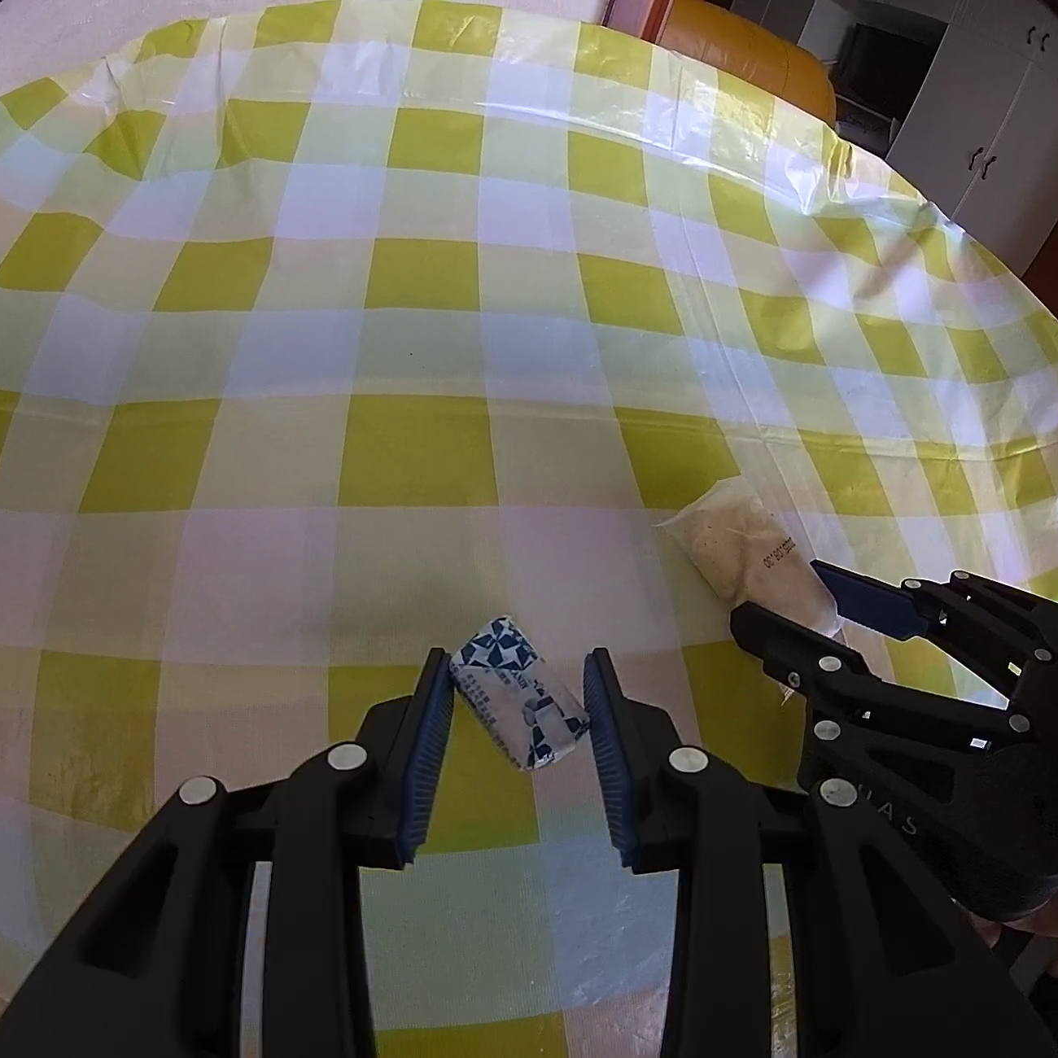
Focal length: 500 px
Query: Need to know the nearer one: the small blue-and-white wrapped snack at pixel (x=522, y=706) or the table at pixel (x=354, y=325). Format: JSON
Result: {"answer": "small blue-and-white wrapped snack"}
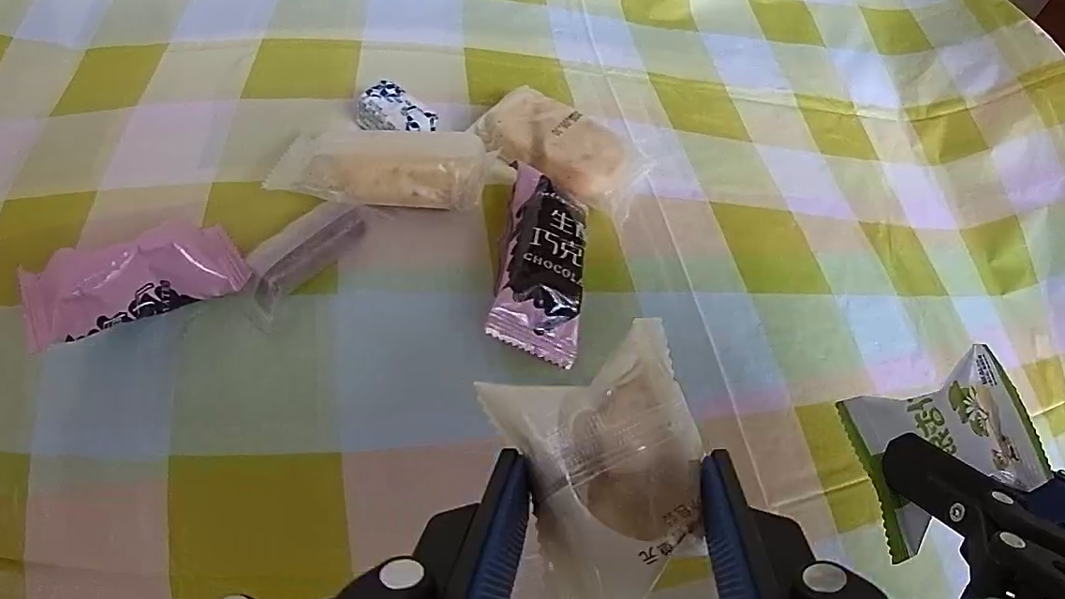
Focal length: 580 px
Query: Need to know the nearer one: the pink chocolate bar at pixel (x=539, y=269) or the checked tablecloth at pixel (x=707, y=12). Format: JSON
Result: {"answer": "pink chocolate bar"}
